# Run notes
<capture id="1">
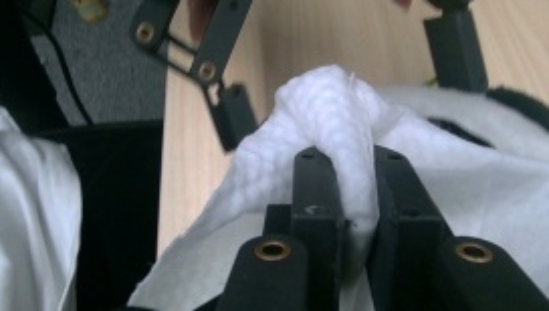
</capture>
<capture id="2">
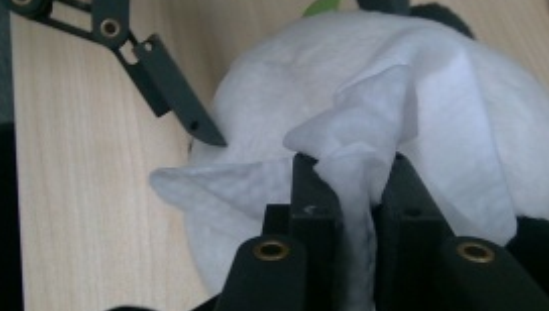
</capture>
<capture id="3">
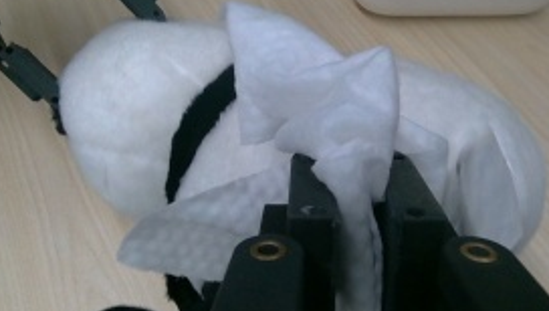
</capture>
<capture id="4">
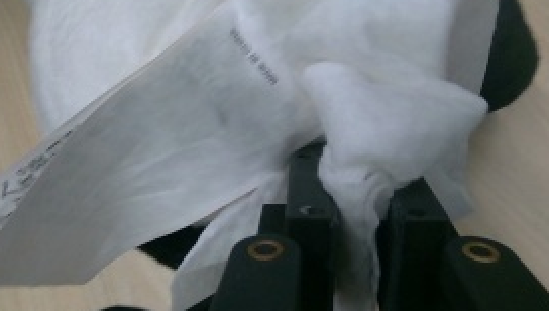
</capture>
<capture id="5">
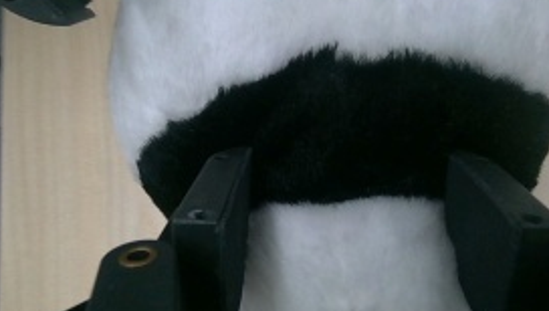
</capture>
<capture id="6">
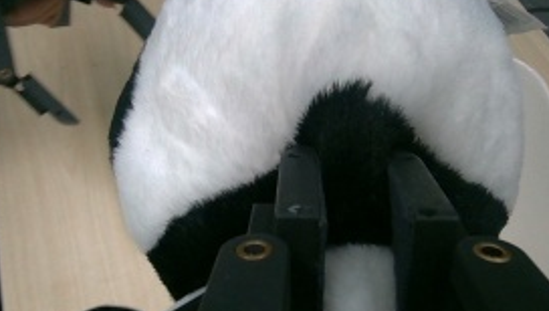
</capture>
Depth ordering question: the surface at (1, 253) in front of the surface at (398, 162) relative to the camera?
no

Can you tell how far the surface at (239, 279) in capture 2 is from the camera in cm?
6.3

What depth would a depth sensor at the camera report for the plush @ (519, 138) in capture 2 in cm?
10.8

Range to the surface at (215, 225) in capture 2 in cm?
12.3

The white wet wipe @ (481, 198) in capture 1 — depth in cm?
10.8

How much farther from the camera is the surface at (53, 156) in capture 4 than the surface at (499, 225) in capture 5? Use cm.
2.5

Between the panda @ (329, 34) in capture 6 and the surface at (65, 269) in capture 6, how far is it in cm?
35.4

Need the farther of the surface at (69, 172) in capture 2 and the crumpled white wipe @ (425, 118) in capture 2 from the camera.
surface at (69, 172) in capture 2

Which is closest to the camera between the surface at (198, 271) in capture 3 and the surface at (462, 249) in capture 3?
surface at (462, 249) in capture 3

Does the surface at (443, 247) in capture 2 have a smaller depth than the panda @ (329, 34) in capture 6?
yes

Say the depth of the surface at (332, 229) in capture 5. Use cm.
10.5

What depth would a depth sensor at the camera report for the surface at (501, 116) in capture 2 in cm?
10.9

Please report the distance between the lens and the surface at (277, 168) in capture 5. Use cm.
10.6

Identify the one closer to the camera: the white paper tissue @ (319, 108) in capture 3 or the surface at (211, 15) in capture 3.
white paper tissue @ (319, 108) in capture 3

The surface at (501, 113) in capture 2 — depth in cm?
10.9

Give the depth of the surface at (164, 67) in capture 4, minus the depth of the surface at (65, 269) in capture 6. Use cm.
-28.0

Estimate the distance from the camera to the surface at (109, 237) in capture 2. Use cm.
21.4

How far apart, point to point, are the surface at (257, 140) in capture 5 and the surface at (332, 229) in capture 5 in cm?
2.8

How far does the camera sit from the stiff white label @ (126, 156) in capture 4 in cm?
10.0

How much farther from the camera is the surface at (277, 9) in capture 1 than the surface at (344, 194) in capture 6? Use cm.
19.9

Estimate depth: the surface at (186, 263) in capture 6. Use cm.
10.6

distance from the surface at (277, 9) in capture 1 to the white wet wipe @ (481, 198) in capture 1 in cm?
22.0

